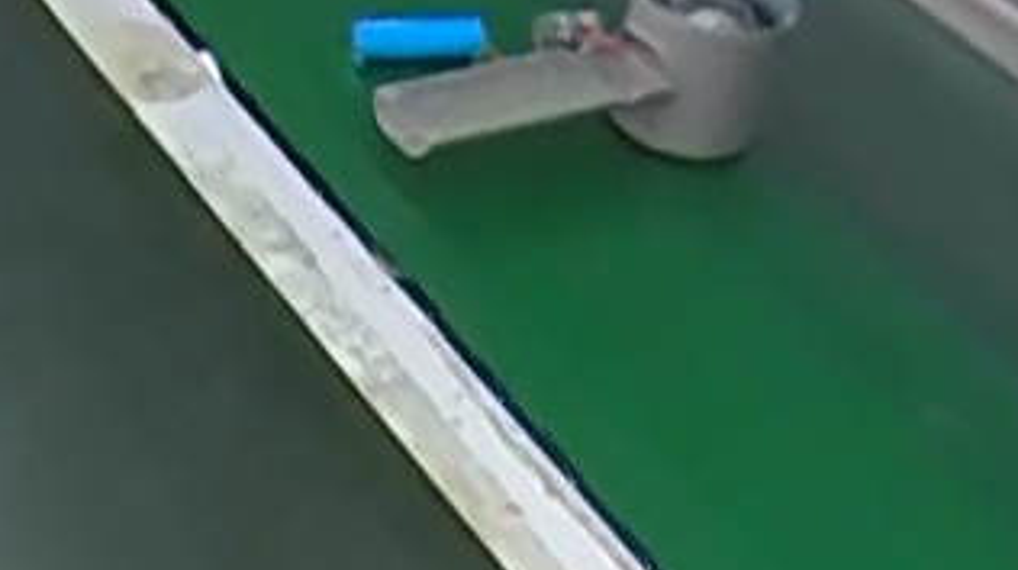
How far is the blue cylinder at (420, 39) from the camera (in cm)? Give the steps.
Edges: (349, 42), (489, 37)
Physical size ≈ 5.3 cm
Size in pixels = √((489 − 349)² + (42 − 37)²) = 140 px
Focal length ≈ 2030 px
Depth = focal length × physical size ÷ size in pixels = 2030 × 5.3 ÷ 140 = 76.8 cm
